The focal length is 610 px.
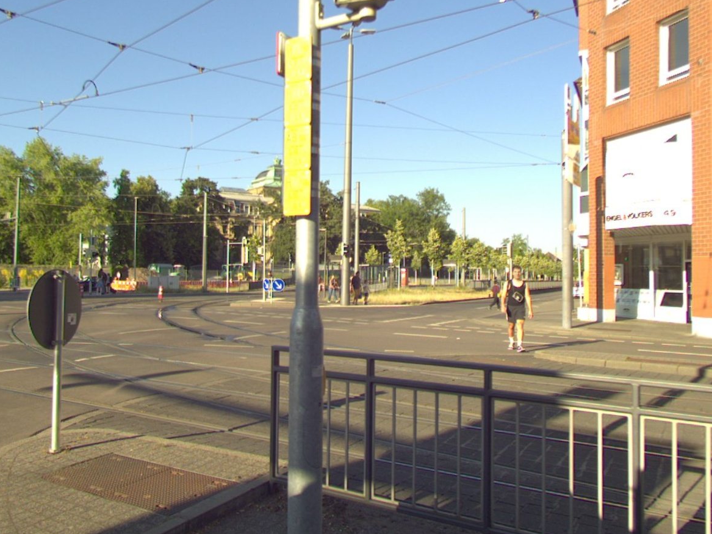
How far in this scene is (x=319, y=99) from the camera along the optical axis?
2.73 metres

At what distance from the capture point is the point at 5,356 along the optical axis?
10.4m

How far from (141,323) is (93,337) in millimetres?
4470

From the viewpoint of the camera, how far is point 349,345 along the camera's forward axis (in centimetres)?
1357

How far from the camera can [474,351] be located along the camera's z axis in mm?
12804

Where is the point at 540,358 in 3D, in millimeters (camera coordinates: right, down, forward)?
(3301, 1597, 11342)

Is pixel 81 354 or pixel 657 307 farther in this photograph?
pixel 657 307

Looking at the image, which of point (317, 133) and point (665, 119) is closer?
point (317, 133)

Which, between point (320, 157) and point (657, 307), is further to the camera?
point (657, 307)

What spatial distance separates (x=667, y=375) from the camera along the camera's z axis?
31.8 ft

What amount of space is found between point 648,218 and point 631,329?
11.6 ft

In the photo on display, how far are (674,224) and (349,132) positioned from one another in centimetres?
1679

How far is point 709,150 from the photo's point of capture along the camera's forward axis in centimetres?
1855

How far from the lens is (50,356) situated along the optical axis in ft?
35.3

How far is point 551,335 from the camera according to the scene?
18.9 meters

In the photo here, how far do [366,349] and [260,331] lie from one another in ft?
16.8

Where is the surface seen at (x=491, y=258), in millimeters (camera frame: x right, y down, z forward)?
(17200, -1092, 79832)

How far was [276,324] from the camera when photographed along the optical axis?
63.8ft

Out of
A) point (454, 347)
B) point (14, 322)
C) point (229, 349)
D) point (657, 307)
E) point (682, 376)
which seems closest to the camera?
point (682, 376)

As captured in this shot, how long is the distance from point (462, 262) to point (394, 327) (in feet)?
170

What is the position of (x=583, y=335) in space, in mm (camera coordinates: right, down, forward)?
(6803, 1992, 18994)

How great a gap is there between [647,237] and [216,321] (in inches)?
659

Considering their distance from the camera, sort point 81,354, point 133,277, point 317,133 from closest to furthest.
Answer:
point 317,133 → point 81,354 → point 133,277
